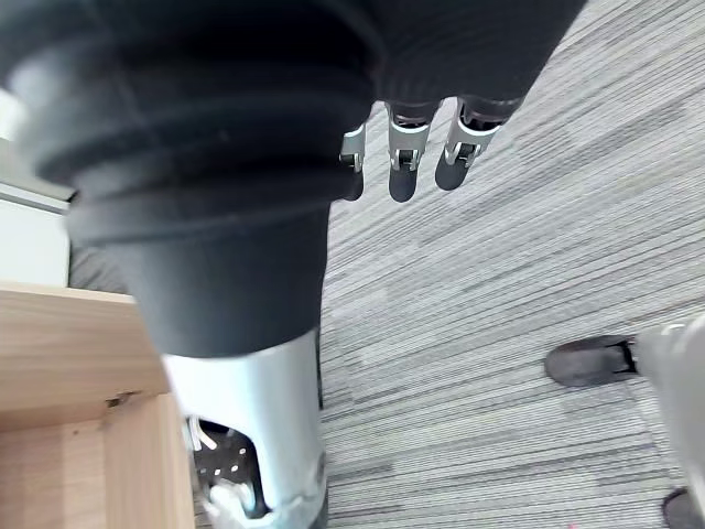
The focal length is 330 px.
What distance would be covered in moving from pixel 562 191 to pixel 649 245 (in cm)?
14.4

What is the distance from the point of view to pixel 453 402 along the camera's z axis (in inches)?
22.88

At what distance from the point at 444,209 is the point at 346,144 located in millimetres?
542

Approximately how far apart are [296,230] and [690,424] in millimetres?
376

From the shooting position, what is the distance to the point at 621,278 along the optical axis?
1.599ft

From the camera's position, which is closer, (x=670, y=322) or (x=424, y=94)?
(x=424, y=94)

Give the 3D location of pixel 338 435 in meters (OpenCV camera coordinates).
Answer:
(-0.009, 0.330, 0.688)

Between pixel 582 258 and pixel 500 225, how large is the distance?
0.435ft

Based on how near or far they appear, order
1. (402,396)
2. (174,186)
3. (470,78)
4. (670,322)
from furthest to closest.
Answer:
(402,396) > (670,322) > (470,78) > (174,186)

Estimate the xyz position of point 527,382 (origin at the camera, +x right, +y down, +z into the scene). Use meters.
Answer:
(0.292, 0.169, 0.527)

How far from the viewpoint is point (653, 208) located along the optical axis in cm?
47.9

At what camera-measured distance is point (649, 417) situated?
447mm

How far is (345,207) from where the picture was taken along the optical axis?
767mm

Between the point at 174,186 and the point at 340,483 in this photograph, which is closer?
the point at 174,186

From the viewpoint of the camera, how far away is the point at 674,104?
1.582 ft

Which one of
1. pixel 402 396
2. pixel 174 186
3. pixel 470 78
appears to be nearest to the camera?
pixel 174 186

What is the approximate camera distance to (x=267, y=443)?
58mm

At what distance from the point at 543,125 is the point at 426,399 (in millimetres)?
525

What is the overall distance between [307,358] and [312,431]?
0.015m

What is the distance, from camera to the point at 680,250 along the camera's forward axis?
456mm

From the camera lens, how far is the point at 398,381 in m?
0.638

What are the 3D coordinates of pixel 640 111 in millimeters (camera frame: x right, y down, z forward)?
(460, -255, 504)
